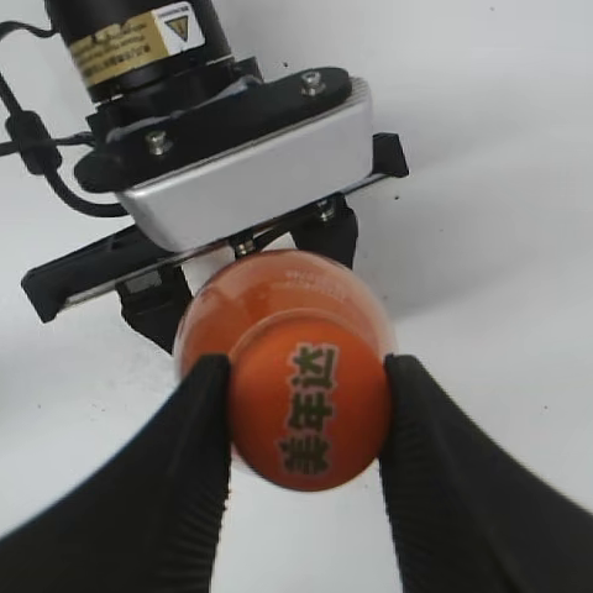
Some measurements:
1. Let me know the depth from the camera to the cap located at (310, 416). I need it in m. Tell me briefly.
About 0.100 metres from the camera.
